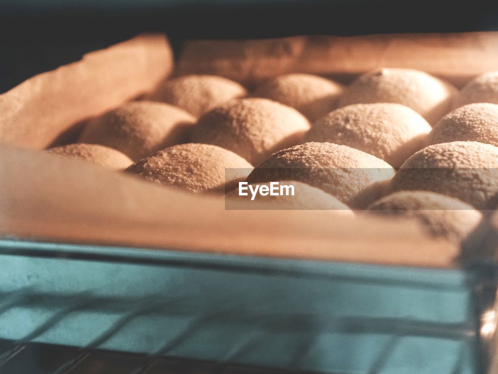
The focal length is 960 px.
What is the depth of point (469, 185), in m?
0.37
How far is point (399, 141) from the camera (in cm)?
45.2
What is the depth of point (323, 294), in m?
0.31
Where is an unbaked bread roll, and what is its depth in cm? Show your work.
Pixel: (330, 172)
Edges: (259, 165), (389, 179)
Size in pixels = sqrt((389 - 259)**2 + (179 - 165)**2) = 131 px
Real size ~ 5.4 cm
Depth = focal length * real size / size in pixels = 960 * 5.4 / 131 = 39.6 cm
